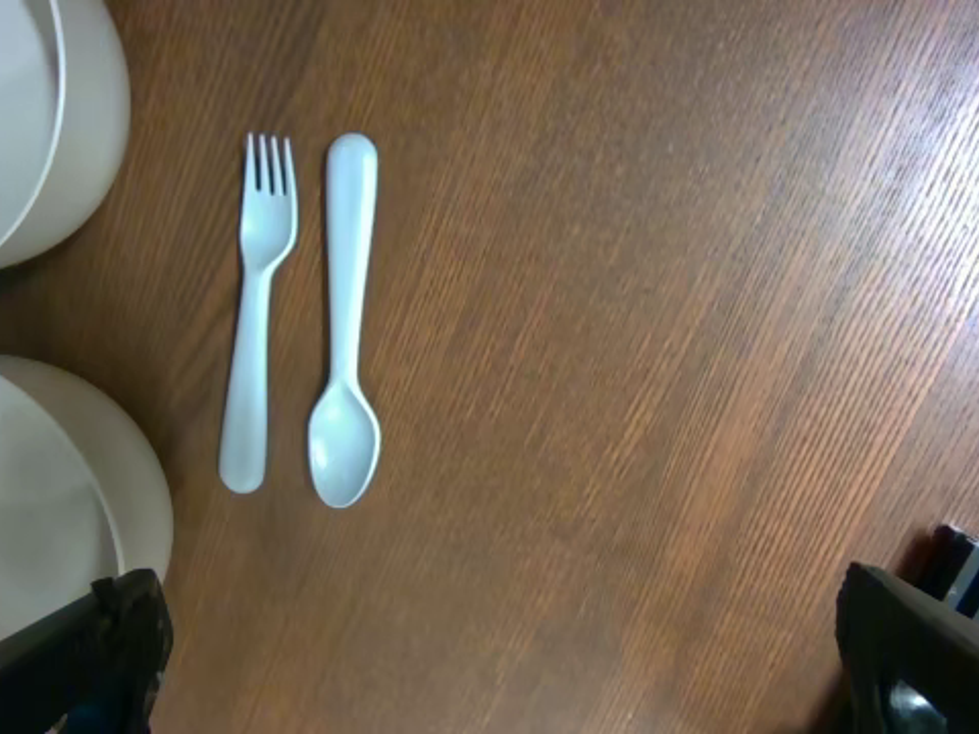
Compute the depth of the fork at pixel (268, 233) in camera coordinates.
A) 29.0 cm
B) 47.5 cm
C) 17.6 cm
D) 10.7 cm
A) 29.0 cm
From the gripper's perspective, how far above or below its aim is the fork in cm?
up 0.3 cm
Is the gripper currently to the right of the fork, so that it must move left?
A) Yes
B) No
A) Yes
